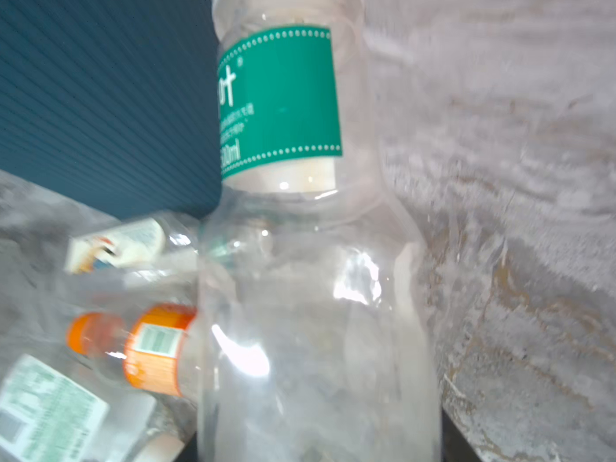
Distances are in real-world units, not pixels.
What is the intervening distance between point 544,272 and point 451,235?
2.69 inches

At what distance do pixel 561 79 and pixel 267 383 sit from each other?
1.163 ft

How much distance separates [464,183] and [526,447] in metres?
0.178

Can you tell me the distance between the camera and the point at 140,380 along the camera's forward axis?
0.201 m

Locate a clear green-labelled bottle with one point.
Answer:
[317,263]

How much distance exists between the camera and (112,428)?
8.27 inches

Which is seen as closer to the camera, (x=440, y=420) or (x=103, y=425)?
(x=440, y=420)

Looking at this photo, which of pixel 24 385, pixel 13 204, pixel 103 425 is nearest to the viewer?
pixel 103 425

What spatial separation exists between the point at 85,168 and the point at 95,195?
3.5 centimetres

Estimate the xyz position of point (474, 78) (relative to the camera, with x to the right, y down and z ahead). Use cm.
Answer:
(16.5, -14.2, 28.0)

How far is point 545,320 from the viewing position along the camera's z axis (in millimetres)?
198

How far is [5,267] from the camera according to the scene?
343 mm

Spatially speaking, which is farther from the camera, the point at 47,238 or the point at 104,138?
the point at 47,238

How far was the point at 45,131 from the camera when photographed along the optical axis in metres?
0.169

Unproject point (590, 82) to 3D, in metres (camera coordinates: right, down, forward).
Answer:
(0.256, -0.125, 0.248)

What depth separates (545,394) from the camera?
7.24 inches

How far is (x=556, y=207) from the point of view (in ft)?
0.723

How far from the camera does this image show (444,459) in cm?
6.1
